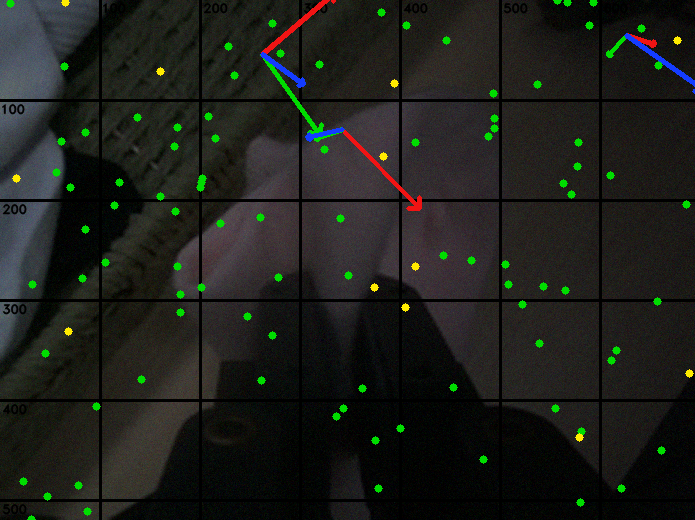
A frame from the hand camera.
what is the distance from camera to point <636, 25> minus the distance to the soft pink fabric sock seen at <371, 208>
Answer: by 0.222 metres
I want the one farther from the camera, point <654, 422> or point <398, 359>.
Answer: Point <654, 422>, by depth.
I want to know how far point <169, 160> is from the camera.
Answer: Roughly 0.247 metres.
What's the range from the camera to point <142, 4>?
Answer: Close to 0.251 metres.
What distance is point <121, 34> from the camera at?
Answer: It's roughly 0.247 metres from the lens.
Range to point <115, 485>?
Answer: I'd say 0.232 metres.
